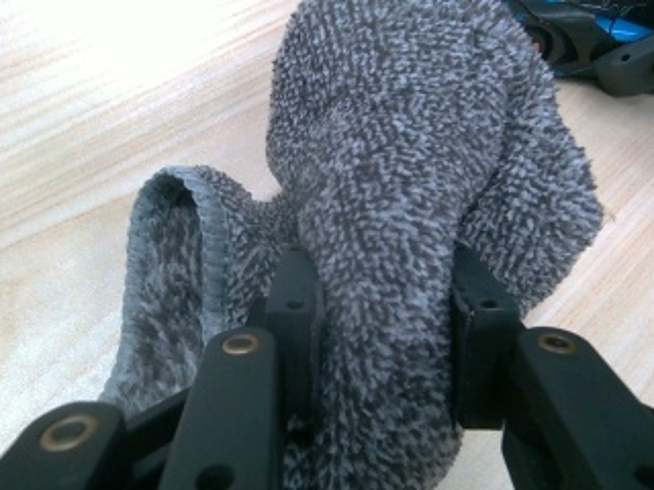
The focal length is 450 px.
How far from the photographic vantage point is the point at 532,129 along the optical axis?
9.1cm

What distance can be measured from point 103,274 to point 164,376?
0.05 metres

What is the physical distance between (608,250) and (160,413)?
15.9cm

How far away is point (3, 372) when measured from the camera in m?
0.12

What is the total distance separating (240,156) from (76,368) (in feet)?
0.27

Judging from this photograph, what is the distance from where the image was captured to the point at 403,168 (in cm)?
7.8

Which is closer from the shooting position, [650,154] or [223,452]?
[223,452]

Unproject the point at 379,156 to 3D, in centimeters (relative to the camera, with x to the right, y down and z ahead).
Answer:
(0.9, -1.6, 7.9)

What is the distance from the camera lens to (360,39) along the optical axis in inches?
3.44

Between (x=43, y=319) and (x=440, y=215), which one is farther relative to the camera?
(x=43, y=319)

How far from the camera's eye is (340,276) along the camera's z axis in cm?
7.6

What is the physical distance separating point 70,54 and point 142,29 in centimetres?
2.7

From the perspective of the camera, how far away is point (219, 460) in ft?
0.16

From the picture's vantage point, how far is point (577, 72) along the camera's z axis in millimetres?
182

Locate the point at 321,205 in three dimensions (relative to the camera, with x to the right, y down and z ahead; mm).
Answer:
(-1, -7, 82)

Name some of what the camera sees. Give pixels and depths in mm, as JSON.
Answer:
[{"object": "grey fuzzy sock", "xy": [409, 131], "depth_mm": 81}]

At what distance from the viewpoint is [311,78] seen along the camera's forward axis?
0.291 feet

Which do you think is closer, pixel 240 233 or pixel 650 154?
pixel 240 233
